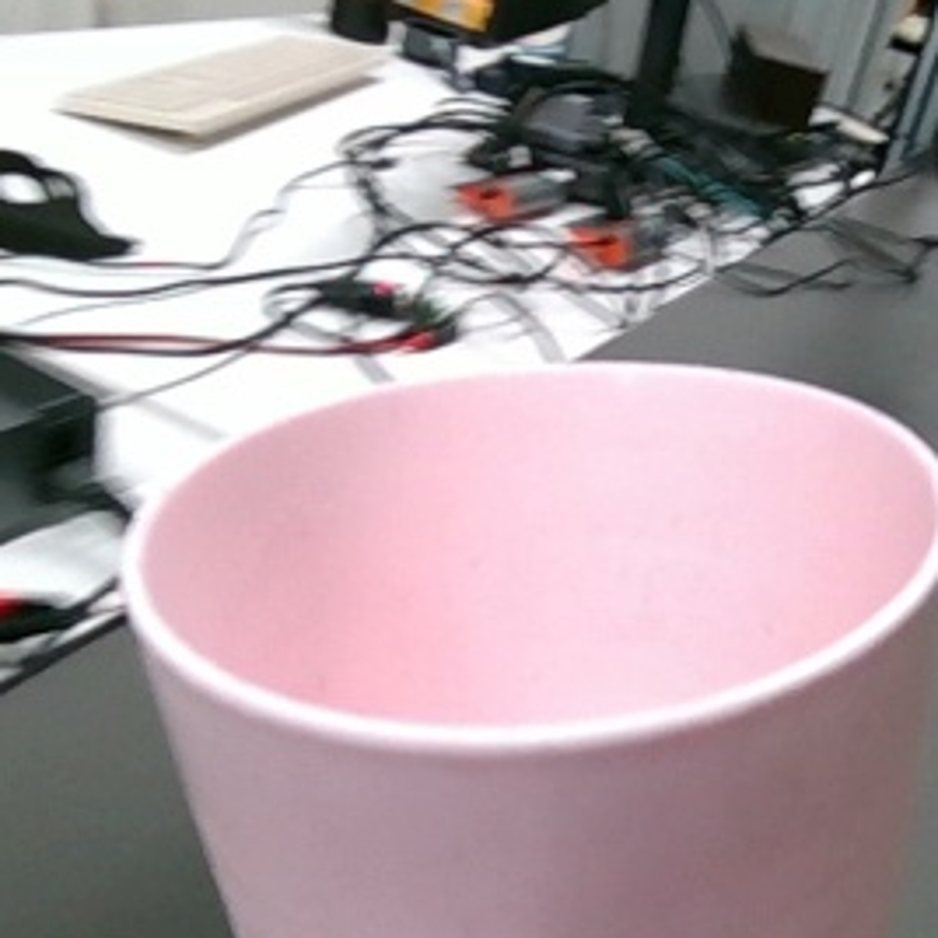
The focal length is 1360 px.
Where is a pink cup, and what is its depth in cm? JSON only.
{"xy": [537, 663], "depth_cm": 15.4}
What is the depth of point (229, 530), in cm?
12.2
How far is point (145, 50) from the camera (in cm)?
130.3
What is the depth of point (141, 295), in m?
0.840
